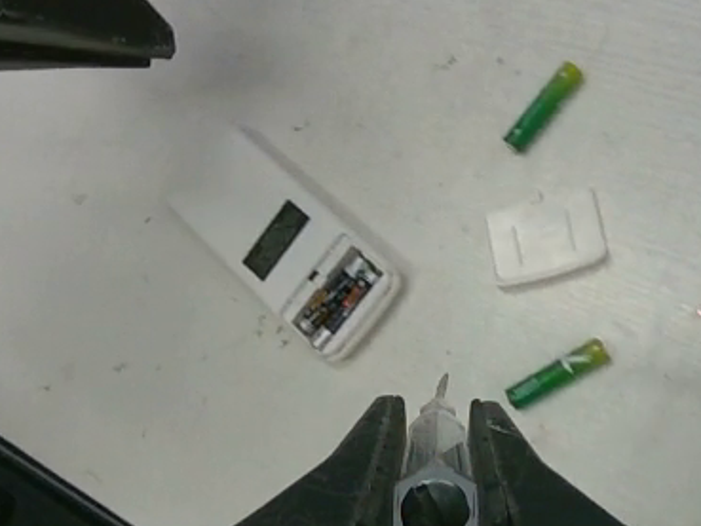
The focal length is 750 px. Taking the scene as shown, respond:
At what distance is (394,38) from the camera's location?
1.220 ft

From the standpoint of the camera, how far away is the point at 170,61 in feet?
1.44

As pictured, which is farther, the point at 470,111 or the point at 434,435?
the point at 470,111

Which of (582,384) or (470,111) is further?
(470,111)

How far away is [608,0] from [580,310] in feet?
0.45

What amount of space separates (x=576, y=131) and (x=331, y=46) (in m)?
0.14

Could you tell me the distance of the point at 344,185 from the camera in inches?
14.37

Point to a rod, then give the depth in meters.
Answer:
[430,506], 0.103 meters

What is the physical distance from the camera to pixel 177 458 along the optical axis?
374 mm

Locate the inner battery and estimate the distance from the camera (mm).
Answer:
(339, 293), 340 mm

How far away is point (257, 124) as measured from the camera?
400 millimetres

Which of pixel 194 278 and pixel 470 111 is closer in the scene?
pixel 470 111

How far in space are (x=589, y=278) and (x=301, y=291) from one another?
0.13 meters

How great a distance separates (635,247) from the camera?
29.1 cm

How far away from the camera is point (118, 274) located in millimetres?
421

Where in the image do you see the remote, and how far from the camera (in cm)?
(266, 232), 36.5 cm

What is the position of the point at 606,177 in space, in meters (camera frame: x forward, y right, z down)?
(0.304, 0.106, -0.036)

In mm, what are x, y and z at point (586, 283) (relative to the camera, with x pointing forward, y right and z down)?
(297, 96, 8)

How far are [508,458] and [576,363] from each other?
189mm

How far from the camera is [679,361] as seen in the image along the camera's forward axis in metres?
0.27
